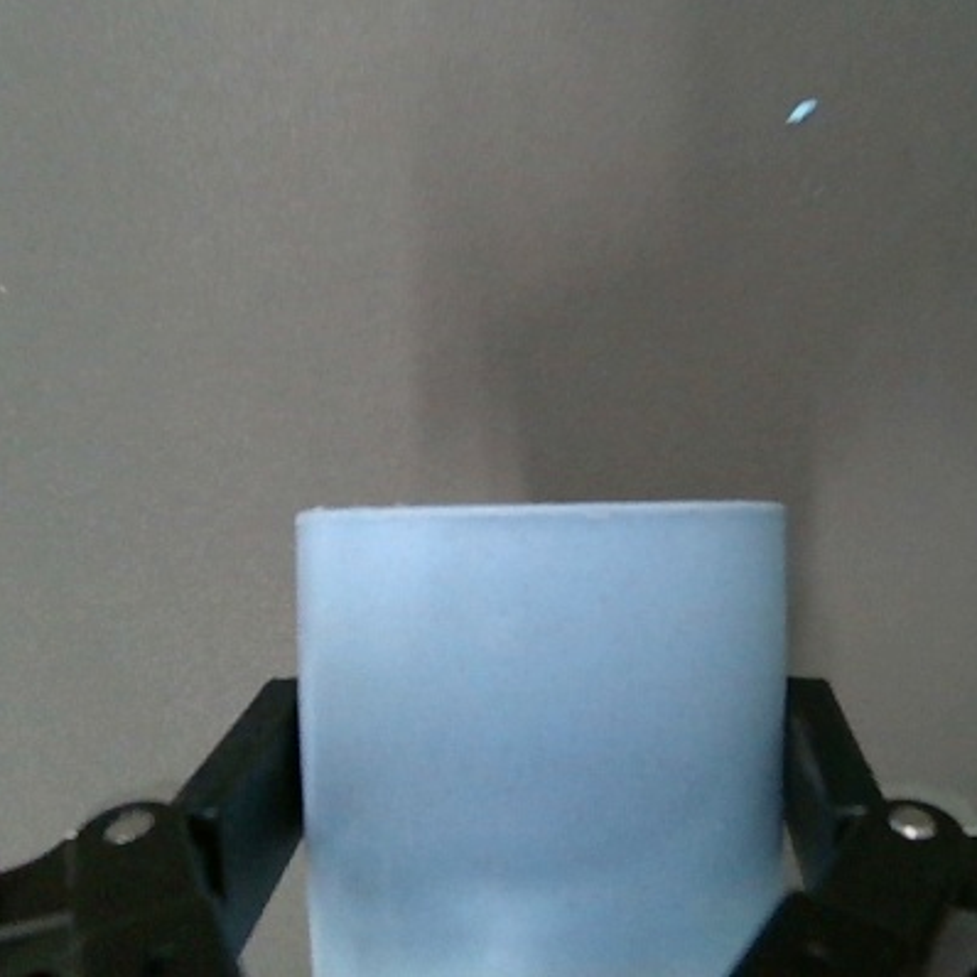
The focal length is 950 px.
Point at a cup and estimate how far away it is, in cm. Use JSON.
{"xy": [541, 688], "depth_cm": 11.0}
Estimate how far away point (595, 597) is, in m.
0.11
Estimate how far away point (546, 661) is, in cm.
11.0
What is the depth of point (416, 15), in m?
0.24
